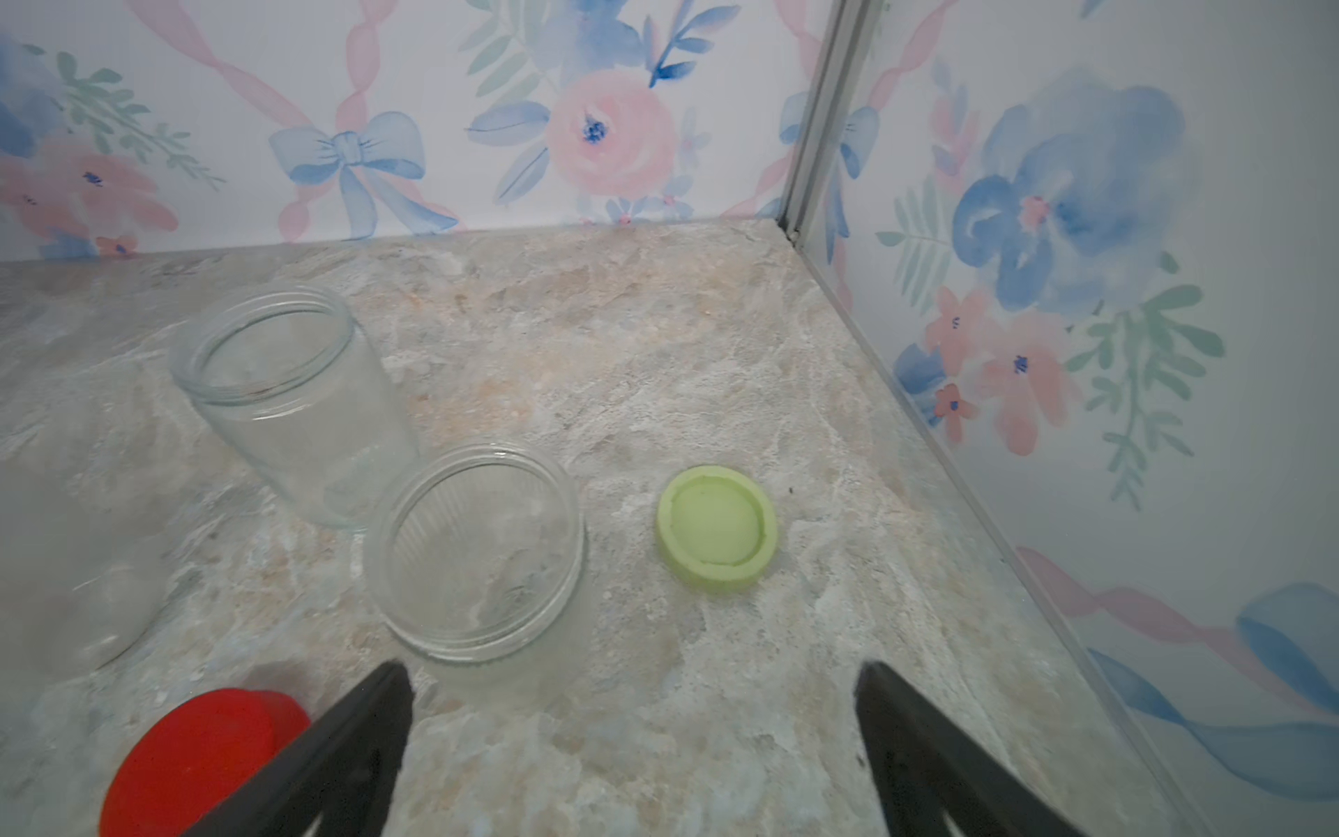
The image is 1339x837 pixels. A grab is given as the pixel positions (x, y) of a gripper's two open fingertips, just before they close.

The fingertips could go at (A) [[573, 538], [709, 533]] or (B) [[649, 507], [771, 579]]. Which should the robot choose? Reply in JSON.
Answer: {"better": "B", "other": "blocked"}

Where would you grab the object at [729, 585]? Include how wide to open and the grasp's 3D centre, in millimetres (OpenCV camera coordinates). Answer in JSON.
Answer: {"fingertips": [[651, 506], [778, 560]], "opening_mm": 90, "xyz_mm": [49, 71, 316]}

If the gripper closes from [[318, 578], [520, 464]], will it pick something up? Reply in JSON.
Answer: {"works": false, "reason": "slips"}

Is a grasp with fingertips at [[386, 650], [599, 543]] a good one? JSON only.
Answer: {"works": true}

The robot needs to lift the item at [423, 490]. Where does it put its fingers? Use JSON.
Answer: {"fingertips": [[385, 637], [589, 520]]}

